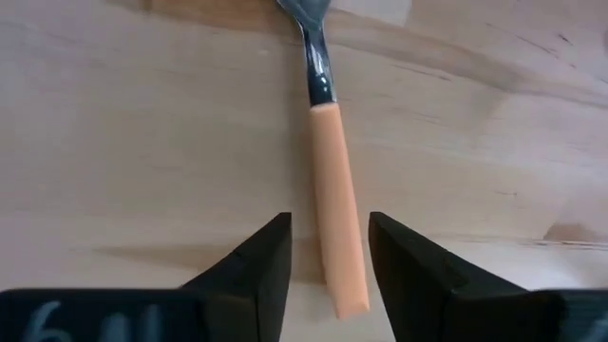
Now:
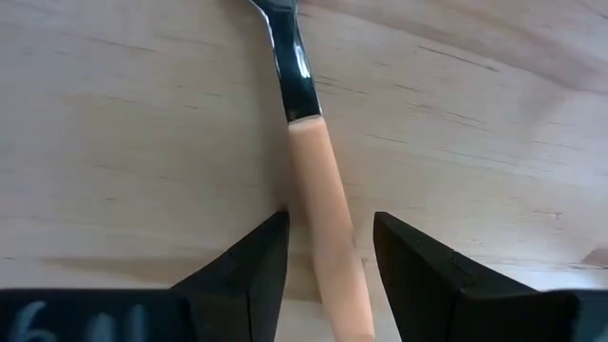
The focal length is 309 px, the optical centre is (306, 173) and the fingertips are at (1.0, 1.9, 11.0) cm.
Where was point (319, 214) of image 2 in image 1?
[326, 198]
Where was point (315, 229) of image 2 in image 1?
[324, 213]
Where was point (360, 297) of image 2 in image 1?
[359, 276]
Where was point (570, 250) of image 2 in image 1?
[530, 227]
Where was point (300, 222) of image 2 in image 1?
[309, 209]
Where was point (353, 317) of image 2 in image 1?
[352, 294]
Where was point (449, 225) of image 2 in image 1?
[428, 207]
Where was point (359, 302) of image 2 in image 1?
[358, 280]
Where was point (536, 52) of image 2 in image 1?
[473, 64]
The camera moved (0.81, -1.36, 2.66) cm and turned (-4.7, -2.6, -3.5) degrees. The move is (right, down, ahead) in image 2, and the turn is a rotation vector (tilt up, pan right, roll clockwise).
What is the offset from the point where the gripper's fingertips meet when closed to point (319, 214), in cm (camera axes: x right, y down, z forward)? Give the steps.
Same point in image 1: (326, 198)
Lens distortion: small
Without the rotation = (326, 198) rotated by (4.7, 2.6, 3.5) degrees = (339, 174)
Parallax in y = 174 − 214 = -40 px
Pixels from centre = 174 − 173 = 1 px
Depth = (focal length × move down − pixels from centre × move ahead) / parallax = (309 × (-1.36) − 1 × 2.66) / (-40) = (-420.24 − 2.66) / (-40) = -422.9 / (-40) = 10.6 cm
Right of the camera = (x − centre x) × depth / focal length = (319 − 306) × 10.6 / 309 = 0.4 cm
Down from the camera = (y − centre y) × depth / focal length = (214 − 173) × 10.6 / 309 = 1.4 cm
From the fingertips = (right, down, depth) − fingertips = (0.4, 1.4, 10.6) − (1.0, 1.9, 11.0) = (-0.6, -0.5, -0.4) cm
Between the fingers? yes
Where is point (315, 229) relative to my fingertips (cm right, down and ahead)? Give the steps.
Same point in image 1: (324, 213)
Lens distortion: small
Without the rotation = (324, 213) rotated by (4.7, 2.6, 3.5) degrees = (336, 189)
Parallax in y = 189 − 229 = -40 px
Pixels from centre = 189 − 173 = 16 px
Depth = (focal length × move down − pixels from centre × move ahead) / parallax = (309 × (-1.36) − 16 × 2.66) / (-40) = (-420.24 − 42.56) / (-40) = -462.8 / (-40) = 11.6 cm
Right of the camera = (x − centre x) × depth / focal length = (315 − 306) × 11.6 / 309 = 0.3 cm
Down from the camera = (y − centre y) × depth / focal length = (229 − 173) × 11.6 / 309 = 2.1 cm
From the fingertips = (right, down, depth) − fingertips = (0.3, 2.1, 11.6) − (1.0, 1.9, 11.0) = (-0.7, 0.2, 0.6) cm
Between the fingers? maybe
